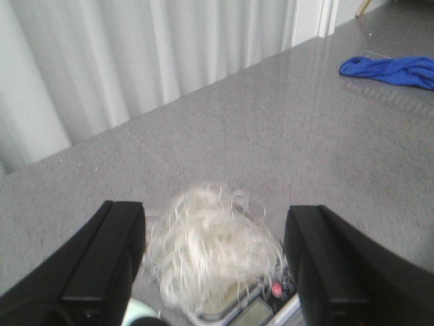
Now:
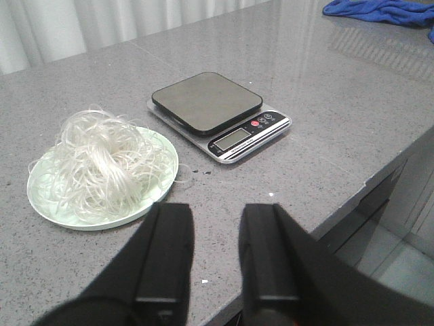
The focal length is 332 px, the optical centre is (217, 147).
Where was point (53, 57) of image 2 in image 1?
[33, 157]
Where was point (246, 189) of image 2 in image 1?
out of view
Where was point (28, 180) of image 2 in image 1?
out of view
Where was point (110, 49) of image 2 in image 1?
[98, 140]
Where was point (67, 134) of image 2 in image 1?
out of view
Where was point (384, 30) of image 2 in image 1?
[414, 98]
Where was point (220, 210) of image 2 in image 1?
out of view
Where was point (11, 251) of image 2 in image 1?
out of view
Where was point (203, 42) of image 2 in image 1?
[205, 125]
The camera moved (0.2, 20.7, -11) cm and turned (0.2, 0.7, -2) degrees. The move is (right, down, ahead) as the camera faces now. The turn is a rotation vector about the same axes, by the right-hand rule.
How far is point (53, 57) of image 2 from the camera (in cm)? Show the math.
Match in image 1: (33, 157)
Lens distortion: small
Corrected for the turn = (33, 157) rotated by (-0.2, -0.7, 2) degrees = (27, 152)
Parallax in y = 152 - 57 = 95 px
Pixels from centre = 152 - 147 = 5 px
Depth = (focal length * move down - pixels from centre * move ahead) / parallax = (332 * 20.7 - 5 * (-11)) / 95 = (6872.4 - (-55)) / 95 = 6927.4 / 95 = 72.9 cm
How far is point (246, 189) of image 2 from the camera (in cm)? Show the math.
Match in image 1: out of view, so can't triangulate
Estimated depth ~ 41.9 cm
